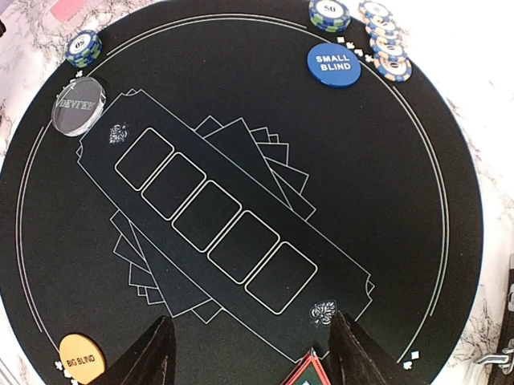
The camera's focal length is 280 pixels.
<question>I need the approach-axis distance from the fingertips to the blue small-blind disc.
A: 0.113 m
B: 0.185 m</question>
<answer>B</answer>
<question>What would it take, sideways and vertically, for the arm to point at the blue small-blind disc?
A: left: 0.073 m / down: 0.092 m
B: right: 0.073 m / down: 0.092 m
C: right: 0.073 m / up: 0.092 m
D: left: 0.073 m / up: 0.092 m</question>
<answer>C</answer>
